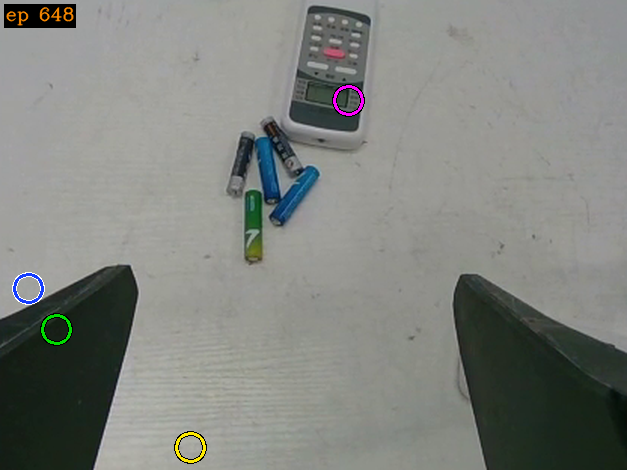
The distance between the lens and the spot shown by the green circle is 10.6 centimetres.
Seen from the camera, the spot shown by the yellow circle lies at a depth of 30.0 centimetres.
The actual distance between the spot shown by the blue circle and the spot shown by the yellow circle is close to 12.4 centimetres.
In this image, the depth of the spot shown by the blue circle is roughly 32.2 centimetres.
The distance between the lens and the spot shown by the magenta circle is 37.8 centimetres.
